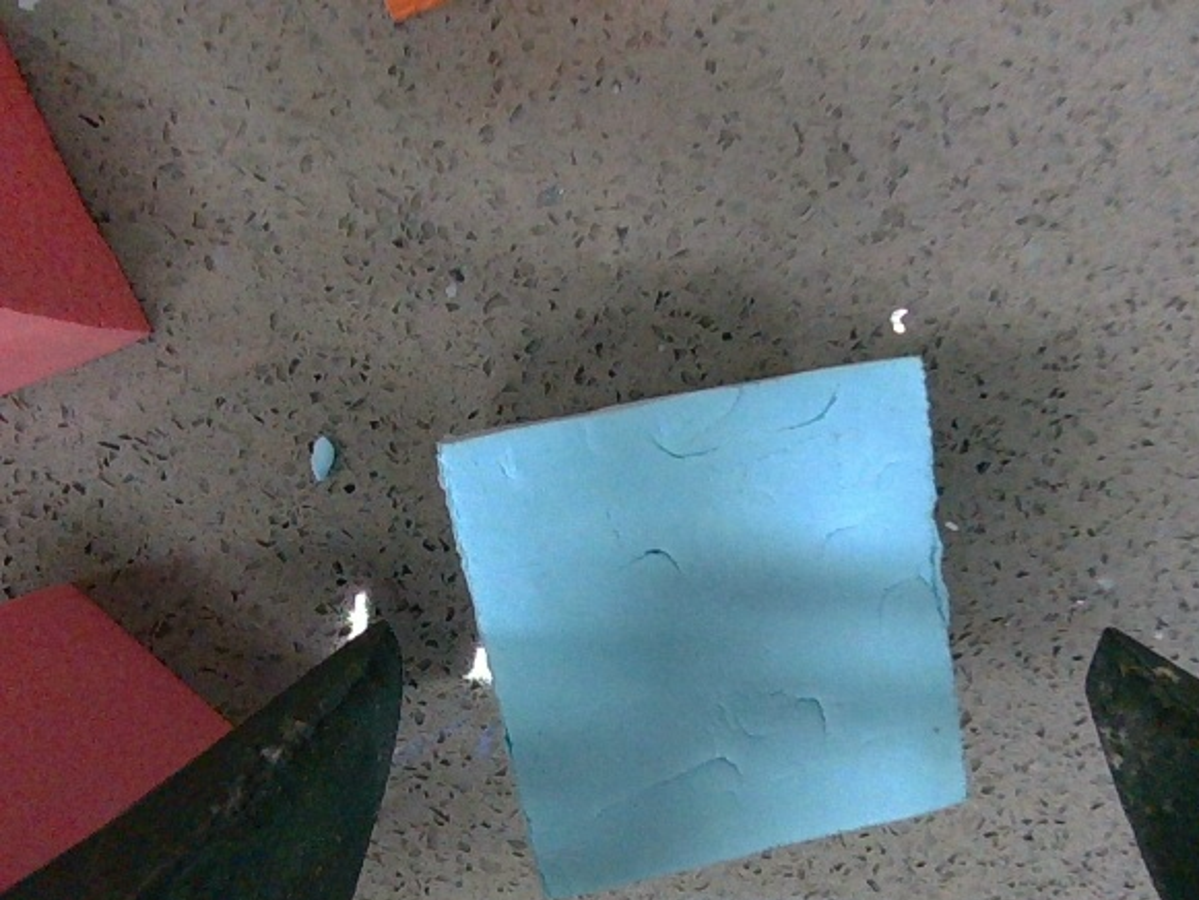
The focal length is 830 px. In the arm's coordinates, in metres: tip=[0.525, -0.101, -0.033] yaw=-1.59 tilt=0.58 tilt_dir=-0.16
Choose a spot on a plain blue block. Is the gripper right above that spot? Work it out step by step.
Plain blue block: at (704, 568)
Where the gripper would land: (742, 657)
Offset right in the picture ≈ -0.005 m
Offset up in the picture ≈ 0.011 m
Picture right, in the arm's axes = (cos(yaw), sin(yaw)) = (cos(-1.59), sin(-1.59)) = (-0.019, -1.000)
Picture up, in the arm's axes = (-sin(yaw), cos(yaw)) = (1.000, -0.019)
Move = offset right × picture right + offset up × picture up = -0.005 × (-0.019, -1.000) + 0.011 × (1.000, -0.019) = (0.011, 0.005) m
Target = tip + move = (0.525, -0.101) + (0.011, 0.005) = (0.536, -0.096) m
Length of the move = √(0.011² + 0.005²) = 0.012 m
Lined up (within 0.02 m)? 0.012 < 0.02, so yes
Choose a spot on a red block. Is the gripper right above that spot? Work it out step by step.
Red block: at (98, 723)
Where the gripper would land: (742, 657)
Offset right in the picture ≈ -0.090 m
Offset up in the picture ≈ -0.015 m
Picture right, in the arm's axes = (cos(yaw), sin(yaw)) = (cos(-1.59), sin(-1.59)) = (-0.019, -1.000)
Picture up, in the arm's axes = (-sin(yaw), cos(yaw)) = (1.000, -0.019)
Move = offset right × picture right + offset up × picture up = -0.090 × (-0.019, -1.000) + (-0.015) × (1.000, -0.019) = (-0.013, 0.090) m
Target = tip + move = (0.525, -0.101) + (-0.013, 0.090) = (0.512, -0.011) m
Length of the move = √((-0.013)² + 0.090²) = 0.091 m
Lined up (within 0.02 m)? 0.091 ≥ 0.02, so no
